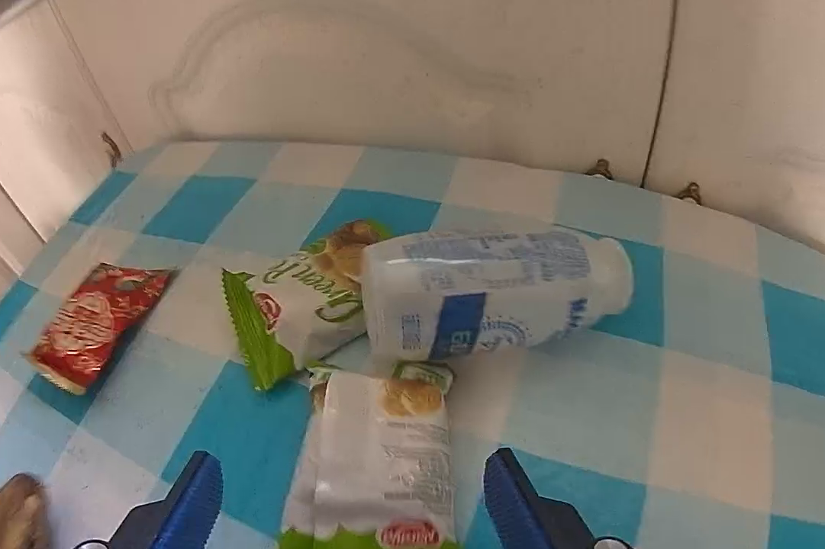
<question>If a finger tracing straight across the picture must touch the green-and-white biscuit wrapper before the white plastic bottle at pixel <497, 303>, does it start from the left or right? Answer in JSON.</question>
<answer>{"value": "left"}</answer>
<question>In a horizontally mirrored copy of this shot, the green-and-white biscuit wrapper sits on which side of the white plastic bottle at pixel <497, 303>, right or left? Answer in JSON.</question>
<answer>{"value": "right"}</answer>
